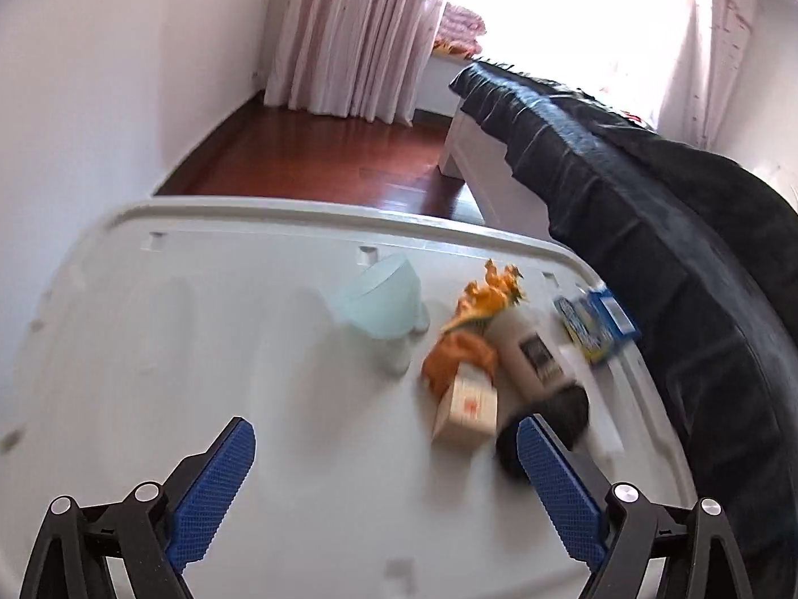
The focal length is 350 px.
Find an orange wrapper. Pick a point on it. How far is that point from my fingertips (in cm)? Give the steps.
Where the fingertips would meet: at (388, 419), depth ≈ 13.1 cm
Orange wrapper: at (457, 351), depth ≈ 25.3 cm
Forward = object depth - fingertip depth = 25.3 - 13.1 = 12.2 cm
Right of the fingertips ≈ 5.1 cm
Down from the fingertips ≈ -1.8 cm
Total distance = sqrt(forward^2 + right^2 + down^2) = sqrt(12.2^2 + 5.1^2 + (-1.8)^2) = 13.3 cm
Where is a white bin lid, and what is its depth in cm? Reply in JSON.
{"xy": [215, 357], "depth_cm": 23.3}
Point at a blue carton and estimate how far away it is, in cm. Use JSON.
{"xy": [596, 320], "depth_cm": 29.0}
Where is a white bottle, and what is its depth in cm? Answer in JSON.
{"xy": [533, 357], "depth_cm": 25.0}
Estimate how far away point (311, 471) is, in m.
0.20
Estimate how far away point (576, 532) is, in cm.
6.4
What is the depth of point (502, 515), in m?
0.20
